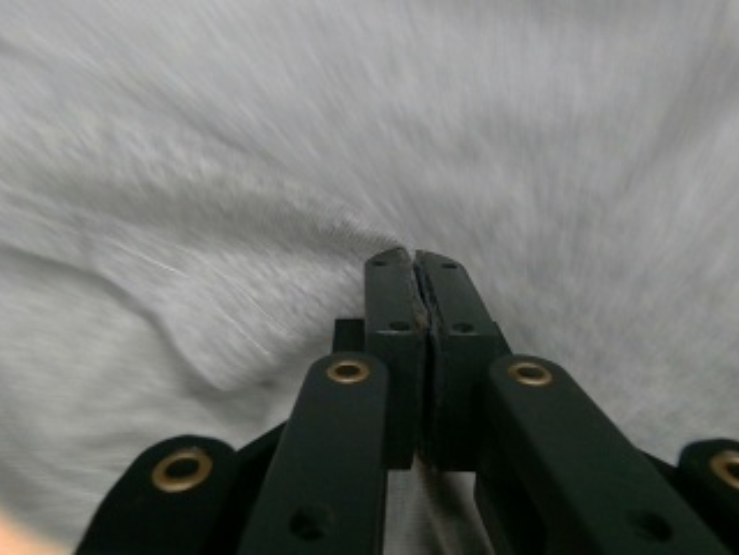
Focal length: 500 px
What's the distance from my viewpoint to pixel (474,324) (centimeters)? 9 cm.
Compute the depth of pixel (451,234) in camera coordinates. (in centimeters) 14 cm.
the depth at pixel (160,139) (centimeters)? 15 cm.
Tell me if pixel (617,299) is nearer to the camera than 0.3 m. Yes.
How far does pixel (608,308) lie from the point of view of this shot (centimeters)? 13 cm.
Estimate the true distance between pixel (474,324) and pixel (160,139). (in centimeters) 11 cm.
